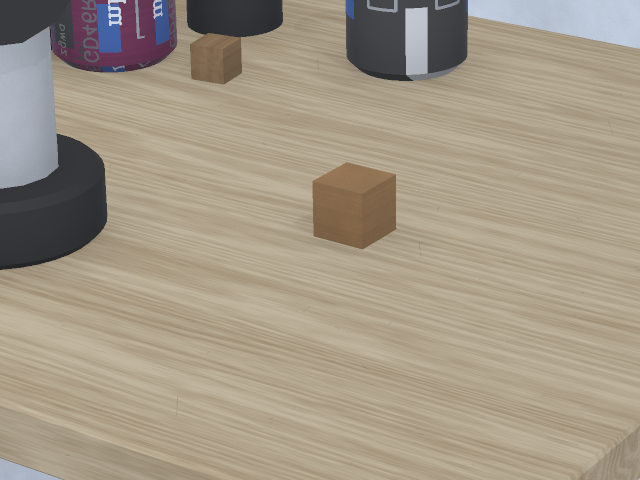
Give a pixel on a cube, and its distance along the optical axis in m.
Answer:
(216,58), 1.428 m

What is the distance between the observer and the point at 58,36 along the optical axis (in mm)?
1457

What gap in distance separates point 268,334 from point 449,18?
1.161 ft

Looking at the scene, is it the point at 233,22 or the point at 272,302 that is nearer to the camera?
the point at 272,302

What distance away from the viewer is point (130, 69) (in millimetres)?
1455

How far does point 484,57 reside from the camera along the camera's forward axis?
1468mm

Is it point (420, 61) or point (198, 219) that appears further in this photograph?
point (420, 61)

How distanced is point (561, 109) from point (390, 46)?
0.355ft

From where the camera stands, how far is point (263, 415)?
105.4 cm

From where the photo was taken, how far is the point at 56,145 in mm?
1221

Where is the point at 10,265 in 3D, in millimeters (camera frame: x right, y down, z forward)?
(-151, 12, 1195)

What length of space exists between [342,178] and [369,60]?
0.735ft

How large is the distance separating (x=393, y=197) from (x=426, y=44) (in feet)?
0.71

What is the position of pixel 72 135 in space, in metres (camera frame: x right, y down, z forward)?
(-0.137, -0.058, 1.362)

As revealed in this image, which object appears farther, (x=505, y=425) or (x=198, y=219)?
(x=198, y=219)

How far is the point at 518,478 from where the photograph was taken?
1000 millimetres

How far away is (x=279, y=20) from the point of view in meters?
1.52

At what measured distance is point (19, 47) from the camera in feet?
3.87
